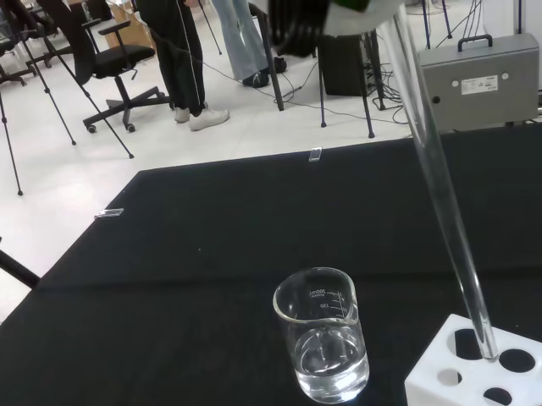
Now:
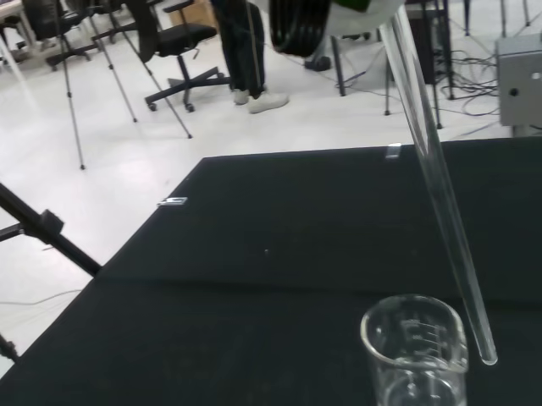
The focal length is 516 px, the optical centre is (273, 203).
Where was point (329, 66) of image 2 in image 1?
[267, 83]
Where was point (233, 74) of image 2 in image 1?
[172, 92]
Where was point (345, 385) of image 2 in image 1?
[269, 358]
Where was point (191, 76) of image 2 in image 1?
[131, 97]
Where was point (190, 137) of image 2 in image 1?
[131, 157]
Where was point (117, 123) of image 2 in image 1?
[55, 147]
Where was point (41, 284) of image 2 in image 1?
out of view
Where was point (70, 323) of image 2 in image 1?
[10, 331]
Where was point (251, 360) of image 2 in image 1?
[184, 347]
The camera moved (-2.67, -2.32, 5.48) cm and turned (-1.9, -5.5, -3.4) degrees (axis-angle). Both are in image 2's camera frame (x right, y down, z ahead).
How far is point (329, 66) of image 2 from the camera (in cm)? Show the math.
Match in image 1: (267, 83)
Lens distortion: small
Without the rotation = (267, 83) rotated by (1.9, 5.5, 3.4) degrees = (325, 66)
Shift in x = 325 − 329 = -4 px, too small to triangulate
Estimated depth ≈ 368.3 cm
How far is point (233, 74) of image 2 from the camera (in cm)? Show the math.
Match in image 1: (172, 92)
Lens distortion: small
Without the rotation = (172, 92) rotated by (1.9, 5.5, 3.4) degrees = (229, 71)
Shift in x = 229 − 233 = -4 px, too small to triangulate
Estimated depth ≈ 327.2 cm
